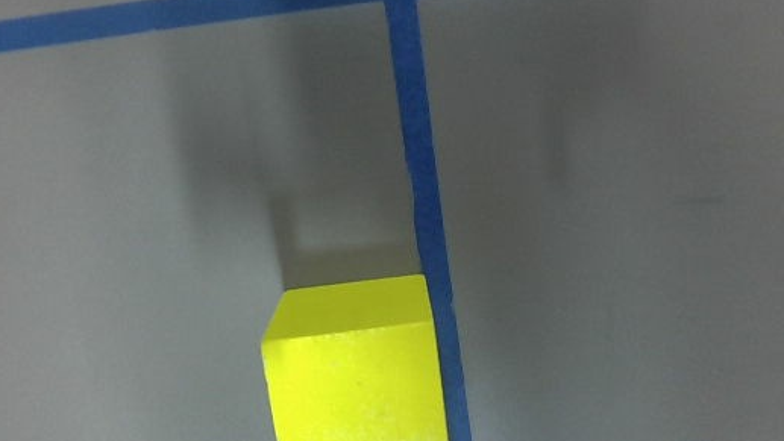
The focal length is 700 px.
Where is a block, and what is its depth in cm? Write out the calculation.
Location: (351, 356)
Endpoints: (270, 399), (439, 378)
Apparent span = sqrt((439 - 270)**2 + (399 - 378)**2) = 170 px
Actual span ~ 4.8 cm
Depth = focal length * actual span / apparent span = 700 * 4.8 / 170 = 19.8 cm
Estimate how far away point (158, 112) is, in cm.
23.1
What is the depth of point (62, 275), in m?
0.241
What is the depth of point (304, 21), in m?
0.227
